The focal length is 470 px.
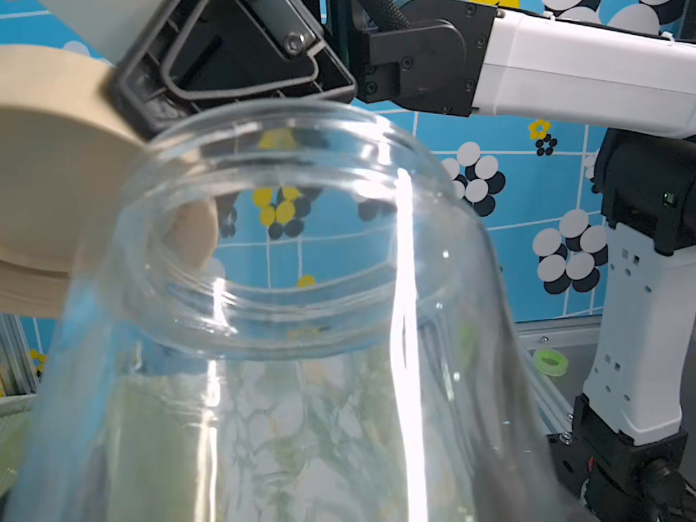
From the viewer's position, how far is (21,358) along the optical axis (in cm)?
67.6

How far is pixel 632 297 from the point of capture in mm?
431

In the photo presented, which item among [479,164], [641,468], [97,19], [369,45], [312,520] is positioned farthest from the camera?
[479,164]

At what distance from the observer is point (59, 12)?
0.155 m

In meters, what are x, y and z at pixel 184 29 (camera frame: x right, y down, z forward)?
(-0.053, -0.070, 0.139)

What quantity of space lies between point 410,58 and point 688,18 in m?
0.636

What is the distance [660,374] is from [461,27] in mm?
346

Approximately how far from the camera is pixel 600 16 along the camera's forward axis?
2.153ft

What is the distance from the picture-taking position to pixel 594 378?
504 mm

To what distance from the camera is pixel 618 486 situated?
515 millimetres

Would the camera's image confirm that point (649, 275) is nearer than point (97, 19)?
No

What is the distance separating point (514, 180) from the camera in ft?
2.414

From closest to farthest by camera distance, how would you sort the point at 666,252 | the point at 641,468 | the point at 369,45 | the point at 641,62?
the point at 369,45 < the point at 641,62 < the point at 666,252 < the point at 641,468

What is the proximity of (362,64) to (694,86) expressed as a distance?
0.232 meters

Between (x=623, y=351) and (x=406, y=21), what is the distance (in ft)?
1.147

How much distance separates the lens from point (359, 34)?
0.234 metres

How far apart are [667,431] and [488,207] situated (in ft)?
1.146

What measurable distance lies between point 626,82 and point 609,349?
0.804 ft

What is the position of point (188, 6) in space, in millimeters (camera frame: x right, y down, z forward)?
(-52, -78, 140)

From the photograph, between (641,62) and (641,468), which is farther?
(641,468)

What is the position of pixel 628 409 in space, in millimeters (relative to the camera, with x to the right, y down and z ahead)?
(240, 119, 472)

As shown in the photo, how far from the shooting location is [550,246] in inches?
31.50

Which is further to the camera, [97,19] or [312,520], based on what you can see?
[97,19]
